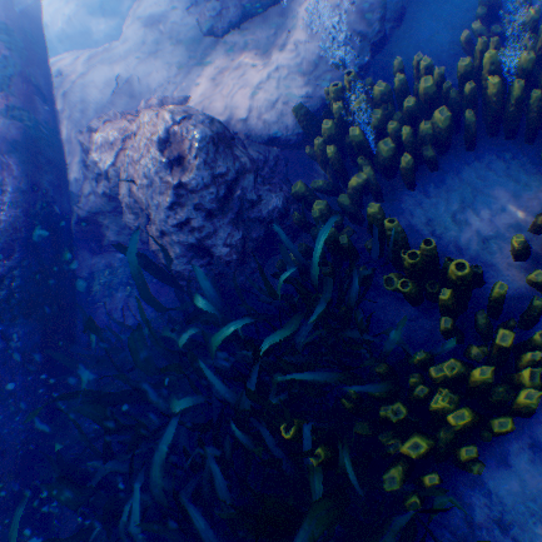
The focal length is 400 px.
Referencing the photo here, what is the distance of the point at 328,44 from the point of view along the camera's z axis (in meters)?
4.65

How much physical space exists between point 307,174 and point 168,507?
3523 mm

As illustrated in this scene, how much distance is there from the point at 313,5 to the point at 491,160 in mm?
2876

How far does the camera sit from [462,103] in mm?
3937

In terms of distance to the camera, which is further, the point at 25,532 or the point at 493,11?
the point at 493,11

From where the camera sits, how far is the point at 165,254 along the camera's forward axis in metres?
3.89

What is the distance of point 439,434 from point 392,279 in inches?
48.5

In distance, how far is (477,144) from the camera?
3921 millimetres

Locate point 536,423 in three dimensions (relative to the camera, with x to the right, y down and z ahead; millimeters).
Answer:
(1899, 1083, 2812)

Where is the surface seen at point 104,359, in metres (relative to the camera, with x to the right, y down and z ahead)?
(-1.72, 0.91, 4.31)

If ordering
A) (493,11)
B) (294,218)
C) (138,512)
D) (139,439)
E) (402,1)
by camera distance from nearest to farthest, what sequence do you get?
(138,512)
(139,439)
(294,218)
(493,11)
(402,1)

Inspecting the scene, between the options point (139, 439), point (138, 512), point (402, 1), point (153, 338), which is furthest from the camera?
point (402, 1)

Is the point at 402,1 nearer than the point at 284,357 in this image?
No

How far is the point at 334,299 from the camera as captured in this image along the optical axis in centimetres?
388

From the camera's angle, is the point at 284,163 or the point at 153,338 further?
the point at 284,163

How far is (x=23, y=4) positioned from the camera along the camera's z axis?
5.72 m

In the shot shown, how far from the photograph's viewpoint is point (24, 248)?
4475 mm

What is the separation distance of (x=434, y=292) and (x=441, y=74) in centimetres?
220

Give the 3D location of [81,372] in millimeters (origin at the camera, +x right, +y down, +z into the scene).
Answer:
(-2166, 1158, 4802)

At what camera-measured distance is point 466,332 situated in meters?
3.26

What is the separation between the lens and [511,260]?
10.9 ft

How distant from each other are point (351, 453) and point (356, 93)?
325cm

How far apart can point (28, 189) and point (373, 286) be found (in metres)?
4.06
